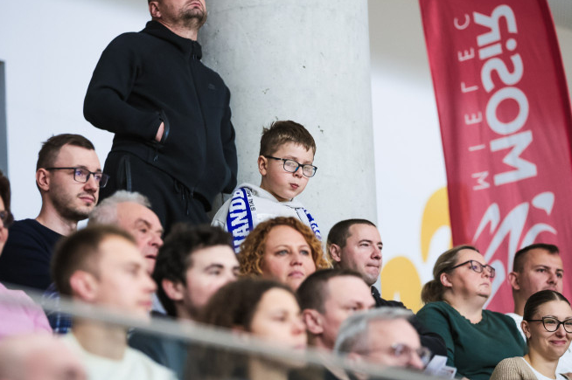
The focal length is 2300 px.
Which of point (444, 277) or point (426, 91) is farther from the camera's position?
point (426, 91)

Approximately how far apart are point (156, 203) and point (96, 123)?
337 millimetres

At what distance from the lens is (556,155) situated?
1090cm

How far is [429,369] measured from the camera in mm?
5173

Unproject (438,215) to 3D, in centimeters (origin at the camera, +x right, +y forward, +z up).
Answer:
(106, 1594, -18)

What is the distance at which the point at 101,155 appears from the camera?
12.8 m

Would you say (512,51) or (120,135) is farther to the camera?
(512,51)

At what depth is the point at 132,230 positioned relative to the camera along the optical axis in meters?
6.46

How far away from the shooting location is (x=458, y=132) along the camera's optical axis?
1053cm

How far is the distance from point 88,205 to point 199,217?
76cm

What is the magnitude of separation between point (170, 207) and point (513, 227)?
320 centimetres

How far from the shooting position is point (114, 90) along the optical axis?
7.79 meters

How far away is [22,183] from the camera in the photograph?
1204cm

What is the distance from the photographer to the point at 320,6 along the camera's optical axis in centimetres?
881

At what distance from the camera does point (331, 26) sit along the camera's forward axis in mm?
8816

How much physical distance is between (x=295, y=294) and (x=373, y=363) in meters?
0.26

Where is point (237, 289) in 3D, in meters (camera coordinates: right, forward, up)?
(-0.10, 4.72, -0.20)

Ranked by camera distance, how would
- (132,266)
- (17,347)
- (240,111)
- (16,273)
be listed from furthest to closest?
(240,111) > (16,273) > (132,266) > (17,347)

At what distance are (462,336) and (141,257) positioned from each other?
160 inches

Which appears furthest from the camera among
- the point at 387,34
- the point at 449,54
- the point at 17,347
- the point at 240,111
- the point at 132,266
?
the point at 387,34

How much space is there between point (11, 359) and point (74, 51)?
9.89 metres

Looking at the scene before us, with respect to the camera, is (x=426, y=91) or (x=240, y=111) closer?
(x=240, y=111)

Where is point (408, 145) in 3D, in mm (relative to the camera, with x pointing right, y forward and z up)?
(854, 16009, 310)
